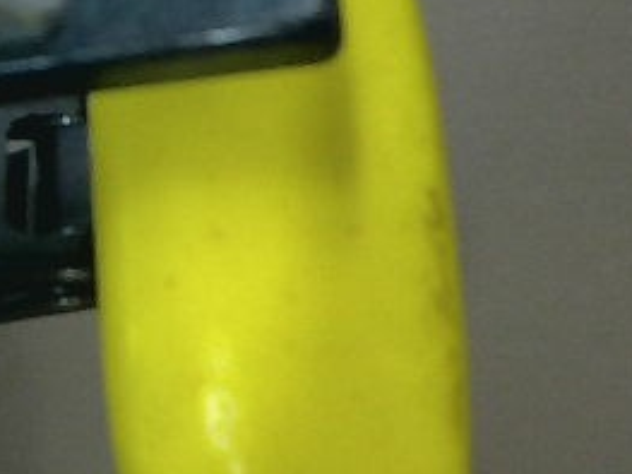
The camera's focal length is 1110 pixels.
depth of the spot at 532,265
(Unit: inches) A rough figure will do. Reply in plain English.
From the lens, the spot at 532,265 is about 15 inches away.
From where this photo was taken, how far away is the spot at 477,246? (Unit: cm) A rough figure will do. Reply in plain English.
In camera coordinates, the spot at 477,246 has a depth of 39 centimeters.
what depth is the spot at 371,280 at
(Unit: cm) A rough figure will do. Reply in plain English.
From where the picture was taken, the spot at 371,280 is about 12 centimeters away.
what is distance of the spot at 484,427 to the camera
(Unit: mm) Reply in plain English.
The spot at 484,427 lies at roughly 385 millimeters from the camera.
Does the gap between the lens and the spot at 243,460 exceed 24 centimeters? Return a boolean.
False
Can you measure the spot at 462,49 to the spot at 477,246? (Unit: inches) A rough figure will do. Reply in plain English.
The spot at 477,246 lies at a distance from the spot at 462,49 of about 3 inches.
